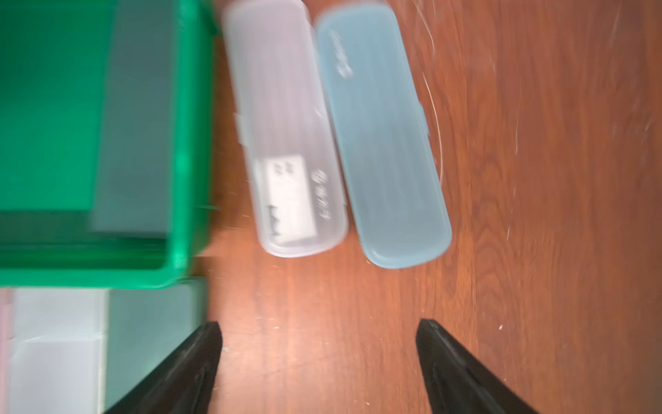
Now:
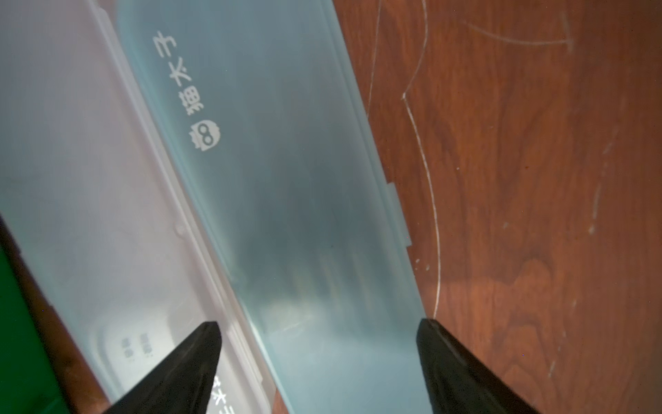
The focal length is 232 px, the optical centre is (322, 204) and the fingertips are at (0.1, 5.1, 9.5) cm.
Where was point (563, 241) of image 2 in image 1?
[504, 154]
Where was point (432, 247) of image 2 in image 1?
[438, 151]
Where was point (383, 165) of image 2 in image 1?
[418, 98]
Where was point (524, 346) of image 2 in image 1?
[491, 216]
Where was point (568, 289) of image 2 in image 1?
[510, 182]
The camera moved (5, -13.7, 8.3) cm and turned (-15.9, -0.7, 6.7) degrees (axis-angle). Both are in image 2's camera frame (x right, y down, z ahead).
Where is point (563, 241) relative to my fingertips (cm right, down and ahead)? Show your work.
In image 1: (504, 154)
Lens distortion: small
Without the rotation = (504, 154) rotated by (15.9, 0.7, -6.7) degrees = (519, 54)
Parallax in y = 54 − 241 = -187 px
Pixels from centre = 54 − 204 = -150 px
Depth = (focal length × move down − pixels from centre × move ahead) ÷ parallax = (232 × (-13.7) − (-150) × 8.3) ÷ (-187) = (-3178.4 − (-1245)) ÷ (-187) = -1933.4 ÷ (-187) = 10.3 cm
Right of the camera ≈ 10.8 cm
Down from the camera ≈ 1.5 cm
Offset = (right, down, depth) − fingertips = (10.8, 1.5, 10.3) − (0.1, 5.1, 9.5) = (10.7, -3.6, 0.8) cm
Between the fingers? no
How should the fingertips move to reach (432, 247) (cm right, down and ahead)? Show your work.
In image 1: (438, 151)
Lens distortion: small
Without the rotation = (438, 151) rotated by (15.9, 0.7, -6.7) degrees = (444, 60)
Parallax in y = 60 − 247 = -187 px
Pixels from centre = 60 − 204 = -144 px
Depth = (focal length × move down − pixels from centre × move ahead) ÷ parallax = (232 × (-13.7) − (-144) × 8.3) ÷ (-187) = (-3178.4 − (-1195.2)) ÷ (-187) = -1983.2 ÷ (-187) = 10.6 cm
Right of the camera ≈ 5.1 cm
Down from the camera ≈ 1.8 cm
Offset = (right, down, depth) − fingertips = (5.1, 1.8, 10.6) − (0.1, 5.1, 9.5) = (5.0, -3.3, 1.1) cm
Between the fingers? no
